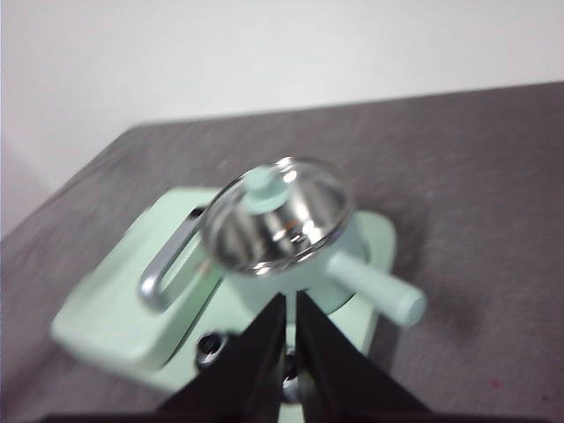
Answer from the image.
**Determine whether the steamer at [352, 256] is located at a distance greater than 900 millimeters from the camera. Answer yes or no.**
No.

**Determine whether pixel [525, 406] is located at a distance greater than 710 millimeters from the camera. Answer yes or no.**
No.

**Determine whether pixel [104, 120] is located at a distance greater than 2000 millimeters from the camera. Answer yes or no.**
No.

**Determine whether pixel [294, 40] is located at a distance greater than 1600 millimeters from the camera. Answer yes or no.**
No.

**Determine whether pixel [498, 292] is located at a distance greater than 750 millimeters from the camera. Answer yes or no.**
No.

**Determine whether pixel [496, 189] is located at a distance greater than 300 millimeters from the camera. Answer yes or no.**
Yes.

